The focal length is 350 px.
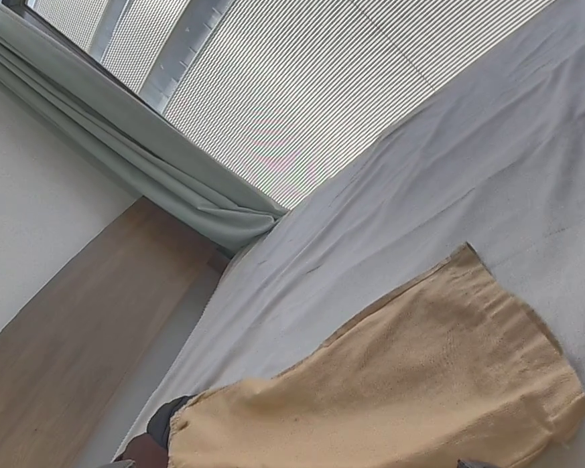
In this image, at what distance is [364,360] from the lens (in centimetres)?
29.5

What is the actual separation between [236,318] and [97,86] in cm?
104.6

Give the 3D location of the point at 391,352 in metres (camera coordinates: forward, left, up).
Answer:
(0.279, -0.085, -0.100)

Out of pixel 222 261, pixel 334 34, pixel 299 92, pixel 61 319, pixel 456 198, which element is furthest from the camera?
pixel 222 261

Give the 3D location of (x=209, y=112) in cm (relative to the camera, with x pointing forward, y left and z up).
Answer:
(127.3, 30.8, 45.8)

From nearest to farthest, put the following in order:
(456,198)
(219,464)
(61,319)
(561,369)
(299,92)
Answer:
1. (561,369)
2. (219,464)
3. (456,198)
4. (61,319)
5. (299,92)

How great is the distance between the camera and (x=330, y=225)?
0.759m

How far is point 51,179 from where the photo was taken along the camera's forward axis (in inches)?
48.46

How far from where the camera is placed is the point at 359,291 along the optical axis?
44.3 centimetres

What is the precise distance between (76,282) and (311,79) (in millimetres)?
1030

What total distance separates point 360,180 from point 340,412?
2.093 ft

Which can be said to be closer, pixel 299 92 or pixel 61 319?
pixel 61 319

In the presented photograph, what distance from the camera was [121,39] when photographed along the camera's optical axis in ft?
3.962

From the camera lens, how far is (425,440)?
16.6 cm

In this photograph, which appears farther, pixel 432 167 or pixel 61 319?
pixel 61 319

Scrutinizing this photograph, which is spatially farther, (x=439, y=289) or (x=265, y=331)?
(x=265, y=331)

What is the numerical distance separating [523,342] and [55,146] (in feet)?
5.559

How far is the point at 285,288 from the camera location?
0.669 meters

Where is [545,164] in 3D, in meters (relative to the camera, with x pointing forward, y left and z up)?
(0.315, -0.262, 0.081)

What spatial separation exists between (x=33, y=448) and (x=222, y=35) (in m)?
1.382

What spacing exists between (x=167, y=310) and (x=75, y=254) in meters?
0.394

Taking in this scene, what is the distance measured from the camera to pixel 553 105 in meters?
0.379

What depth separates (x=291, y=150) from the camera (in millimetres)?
1275
